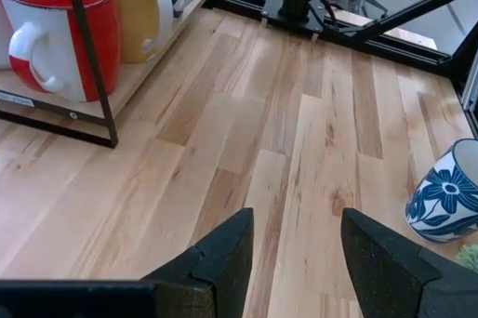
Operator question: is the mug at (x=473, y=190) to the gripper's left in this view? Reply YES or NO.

NO

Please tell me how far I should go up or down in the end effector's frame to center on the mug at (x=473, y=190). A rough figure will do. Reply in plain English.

The gripper's vertical error to the mug at (x=473, y=190), expressed in its own frame, is 6 centimeters down.

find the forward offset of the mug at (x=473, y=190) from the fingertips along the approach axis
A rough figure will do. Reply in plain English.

Measured along the approach axis, the fingertips are short of the mug at (x=473, y=190) by 16 centimeters.

